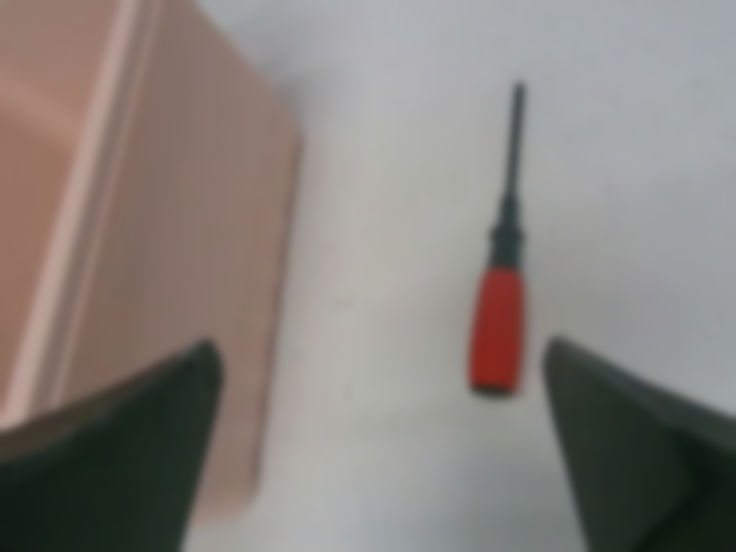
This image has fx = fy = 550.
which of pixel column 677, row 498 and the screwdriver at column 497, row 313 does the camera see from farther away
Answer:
screwdriver at column 497, row 313
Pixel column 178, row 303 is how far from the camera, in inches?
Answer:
9.6
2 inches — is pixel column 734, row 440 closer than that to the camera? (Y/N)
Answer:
N.
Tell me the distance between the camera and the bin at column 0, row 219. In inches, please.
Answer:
14.5
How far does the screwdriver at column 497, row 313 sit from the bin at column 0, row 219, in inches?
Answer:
12.9
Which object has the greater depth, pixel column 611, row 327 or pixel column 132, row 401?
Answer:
pixel column 611, row 327
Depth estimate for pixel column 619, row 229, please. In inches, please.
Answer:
9.6
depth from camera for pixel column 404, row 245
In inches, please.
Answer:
11.7
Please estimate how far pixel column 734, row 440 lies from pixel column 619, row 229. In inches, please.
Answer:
7.1
